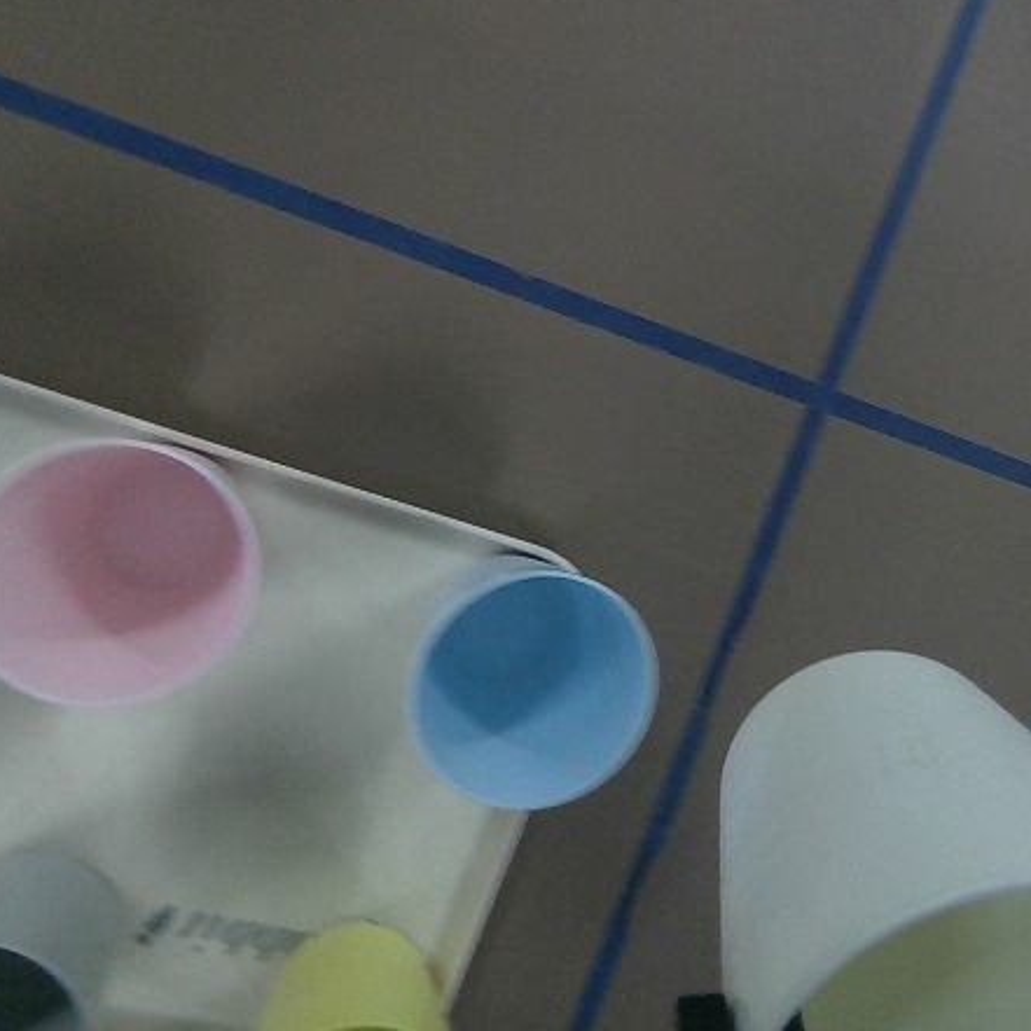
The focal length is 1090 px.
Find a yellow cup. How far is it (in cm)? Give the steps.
Location: (356, 978)
Edges: (279, 976), (431, 976)
Apparent size = 431 - 279 = 152 px
Actual size ≈ 5.3 cm
Distance = focal length * actual size / apparent size = 1090 * 5.3 / 152 = 38.0 cm
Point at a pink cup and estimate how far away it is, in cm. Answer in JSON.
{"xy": [106, 564], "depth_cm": 34.8}
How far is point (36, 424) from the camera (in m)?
0.36
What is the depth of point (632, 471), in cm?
42.4
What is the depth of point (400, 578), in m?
0.40
